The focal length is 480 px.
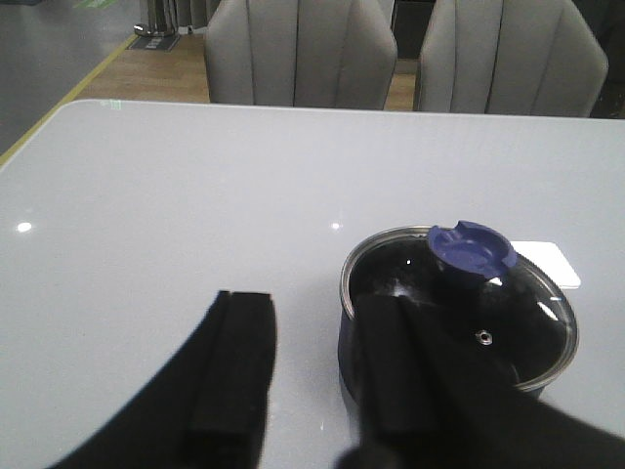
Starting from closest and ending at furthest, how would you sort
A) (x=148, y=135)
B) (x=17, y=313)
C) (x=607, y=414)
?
(x=607, y=414)
(x=17, y=313)
(x=148, y=135)

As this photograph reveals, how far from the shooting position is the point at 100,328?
1.414ft

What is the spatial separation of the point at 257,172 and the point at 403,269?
1.097ft

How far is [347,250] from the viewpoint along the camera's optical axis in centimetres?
54.2

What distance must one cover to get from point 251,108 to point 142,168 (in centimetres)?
25.8

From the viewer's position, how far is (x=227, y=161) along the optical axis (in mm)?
693

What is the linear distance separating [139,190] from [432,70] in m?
0.83

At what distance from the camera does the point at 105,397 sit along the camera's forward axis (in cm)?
37.7

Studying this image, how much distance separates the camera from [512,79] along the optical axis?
4.237ft

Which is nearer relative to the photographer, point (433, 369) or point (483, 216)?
point (433, 369)

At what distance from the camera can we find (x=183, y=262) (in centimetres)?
51.1

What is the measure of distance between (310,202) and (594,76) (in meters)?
0.96

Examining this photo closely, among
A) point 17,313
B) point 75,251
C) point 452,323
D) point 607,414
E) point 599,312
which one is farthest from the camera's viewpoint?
point 75,251

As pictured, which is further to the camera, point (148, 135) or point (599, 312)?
point (148, 135)

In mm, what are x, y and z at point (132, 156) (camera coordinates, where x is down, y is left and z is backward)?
(-79, 256, -681)

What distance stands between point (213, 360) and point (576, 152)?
32.89 inches

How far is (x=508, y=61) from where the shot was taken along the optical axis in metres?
1.28

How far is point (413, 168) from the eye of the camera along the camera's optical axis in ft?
2.33

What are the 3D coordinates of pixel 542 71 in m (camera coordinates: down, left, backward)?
(-0.369, -0.600, -1.265)

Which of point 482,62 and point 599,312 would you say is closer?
point 599,312

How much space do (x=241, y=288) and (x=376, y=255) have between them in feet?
0.50

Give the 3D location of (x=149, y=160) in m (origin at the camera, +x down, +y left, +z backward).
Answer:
(-0.073, 0.230, -0.676)

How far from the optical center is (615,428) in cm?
38.0
